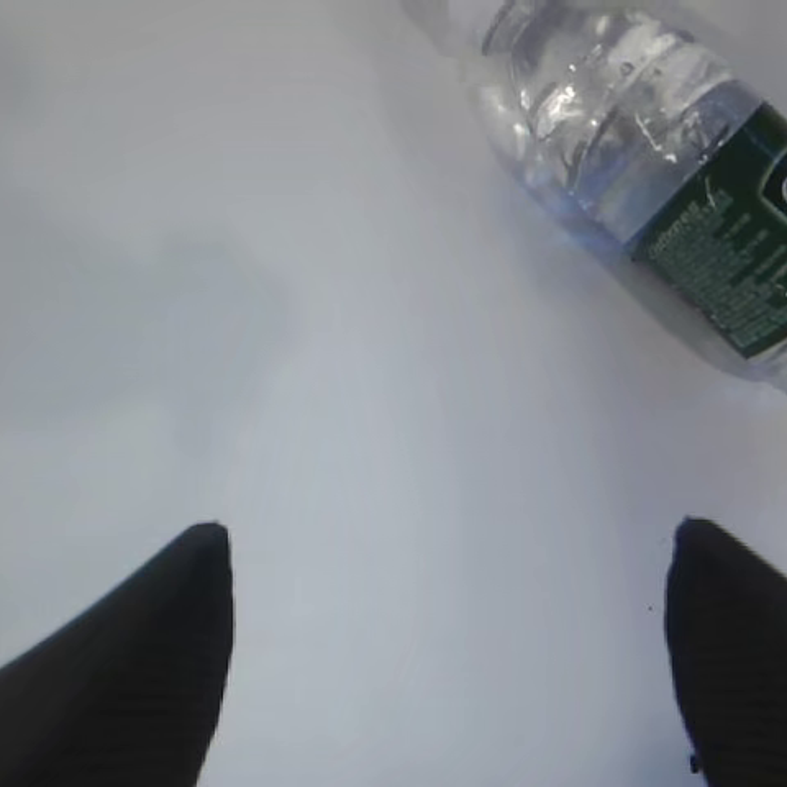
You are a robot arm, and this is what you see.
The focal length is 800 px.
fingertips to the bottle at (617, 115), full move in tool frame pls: Right: 5.3 centimetres, up: 5.6 centimetres, forward: 15.8 centimetres
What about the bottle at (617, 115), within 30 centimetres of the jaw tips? Yes
